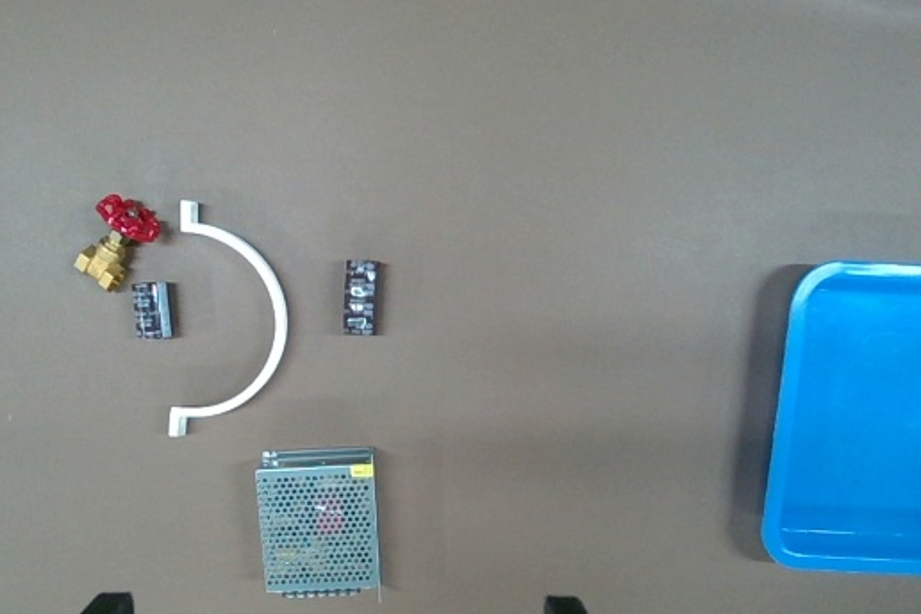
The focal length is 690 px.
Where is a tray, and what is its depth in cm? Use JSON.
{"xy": [857, 418], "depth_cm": 60.3}
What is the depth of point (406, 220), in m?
0.585
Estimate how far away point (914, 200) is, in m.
0.580
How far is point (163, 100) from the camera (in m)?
0.572
